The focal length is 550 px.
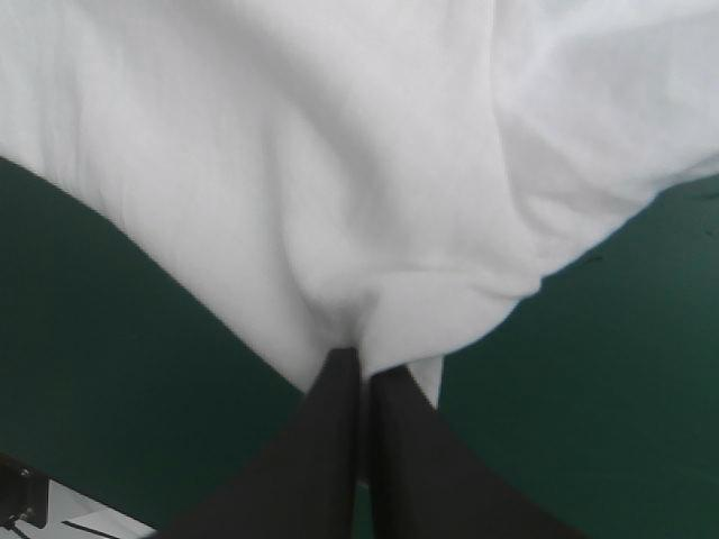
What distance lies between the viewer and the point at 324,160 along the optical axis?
0.14 m

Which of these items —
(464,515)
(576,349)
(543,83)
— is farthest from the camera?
(576,349)

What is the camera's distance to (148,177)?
15.8 cm

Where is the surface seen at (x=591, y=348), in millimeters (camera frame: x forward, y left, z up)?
(157, -65, -30)

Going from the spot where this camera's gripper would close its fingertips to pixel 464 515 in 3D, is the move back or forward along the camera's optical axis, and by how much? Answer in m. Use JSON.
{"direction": "back", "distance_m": 0.059}

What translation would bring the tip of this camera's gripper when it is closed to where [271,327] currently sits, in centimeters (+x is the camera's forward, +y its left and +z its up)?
(3.4, 2.6, 0.8)

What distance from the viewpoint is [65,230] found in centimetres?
18.8

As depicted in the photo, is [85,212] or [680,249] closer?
[680,249]

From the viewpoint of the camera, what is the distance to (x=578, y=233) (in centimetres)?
14.0

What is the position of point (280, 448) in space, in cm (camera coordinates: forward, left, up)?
(8.0, 1.1, -2.9)

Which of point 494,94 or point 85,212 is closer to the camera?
point 494,94

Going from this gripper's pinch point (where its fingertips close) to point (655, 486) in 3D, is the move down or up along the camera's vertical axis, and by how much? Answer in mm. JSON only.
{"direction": "down", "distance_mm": 41}

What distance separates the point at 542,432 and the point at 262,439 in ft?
0.32

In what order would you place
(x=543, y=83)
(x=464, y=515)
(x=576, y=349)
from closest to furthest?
(x=464, y=515), (x=543, y=83), (x=576, y=349)

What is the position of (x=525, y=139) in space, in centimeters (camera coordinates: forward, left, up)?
(13.1, -3.9, 2.4)

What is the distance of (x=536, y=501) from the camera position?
182 millimetres

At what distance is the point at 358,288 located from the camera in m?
0.14

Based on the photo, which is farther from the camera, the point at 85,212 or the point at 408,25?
the point at 85,212

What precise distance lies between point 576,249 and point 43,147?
0.16 meters

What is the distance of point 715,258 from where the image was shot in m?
0.14

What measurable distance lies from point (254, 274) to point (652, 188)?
0.10 metres

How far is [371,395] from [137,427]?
0.15 m

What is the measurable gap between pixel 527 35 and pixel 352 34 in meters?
0.04

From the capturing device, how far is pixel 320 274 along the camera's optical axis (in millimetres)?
145

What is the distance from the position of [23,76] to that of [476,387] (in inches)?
6.56

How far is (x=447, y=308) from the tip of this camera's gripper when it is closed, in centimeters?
3.2

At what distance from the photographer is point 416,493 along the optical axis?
0.225 ft
